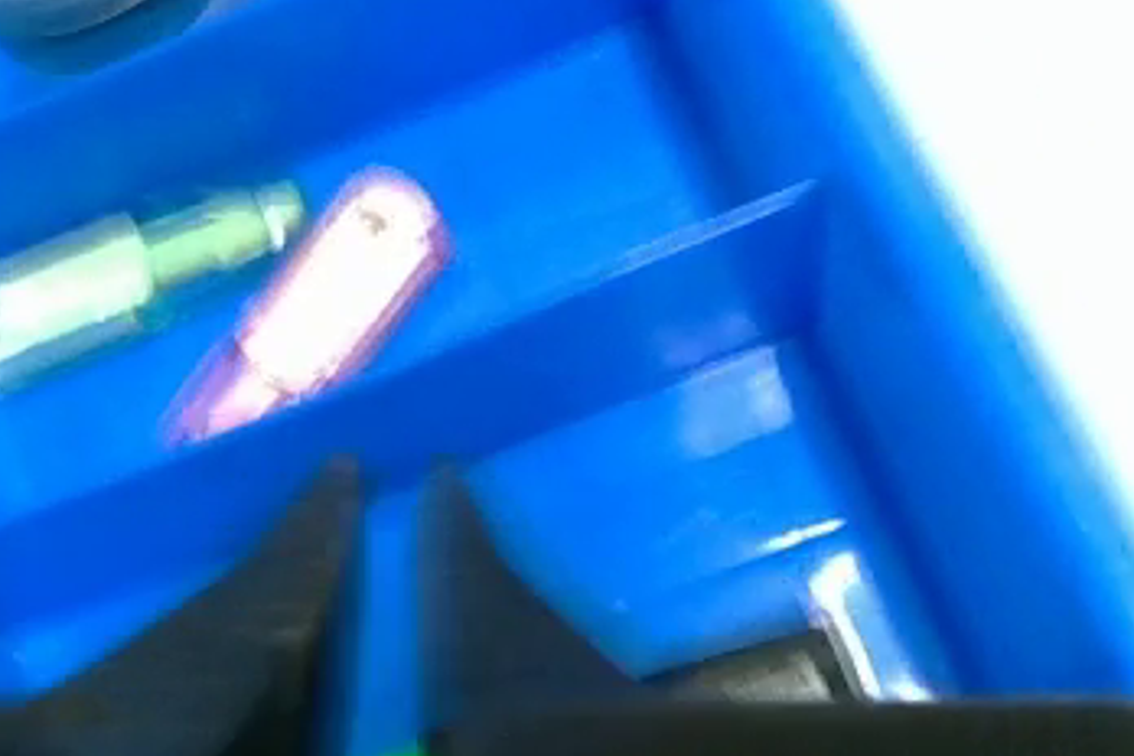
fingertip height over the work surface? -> 112 millimetres
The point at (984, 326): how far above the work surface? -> 84 millimetres
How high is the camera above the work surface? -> 251 millimetres
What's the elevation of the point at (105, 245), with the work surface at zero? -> 18 millimetres
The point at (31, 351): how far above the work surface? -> 16 millimetres
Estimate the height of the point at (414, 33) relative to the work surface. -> 32 millimetres
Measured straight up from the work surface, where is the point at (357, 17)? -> 45 millimetres
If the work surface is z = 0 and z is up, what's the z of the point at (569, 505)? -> 0 millimetres
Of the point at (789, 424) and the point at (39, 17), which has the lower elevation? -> the point at (789, 424)
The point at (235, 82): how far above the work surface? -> 42 millimetres
